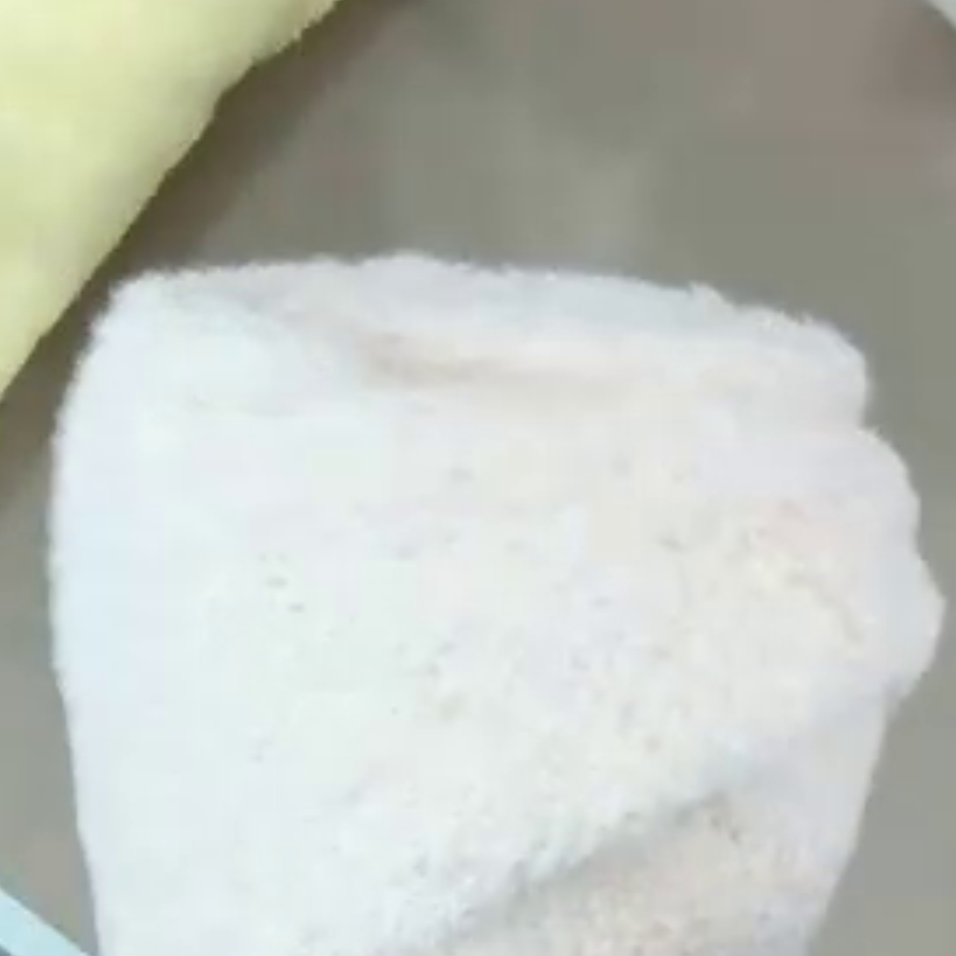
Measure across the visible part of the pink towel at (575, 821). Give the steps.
True span ≈ 6.3 cm
Endpoints: (78, 821), (859, 821)
Apparent span = 859 − 78 = 781 px
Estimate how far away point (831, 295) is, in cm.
27.4
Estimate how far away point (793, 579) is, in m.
0.090
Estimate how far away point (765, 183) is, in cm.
26.7
